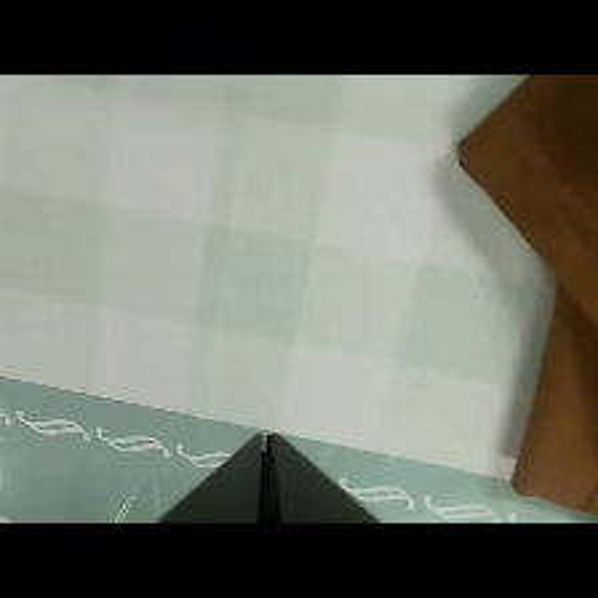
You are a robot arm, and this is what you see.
- more distant of pixel (356,118) / pixel (182,321): Pixel (182,321)
- Euclidean distance pixel (140,286) to pixel (356,118): 4.3 in
- pixel (140,286) distance to camera: 10.2 in
- viewer distance to pixel (567,401): 9.8 in
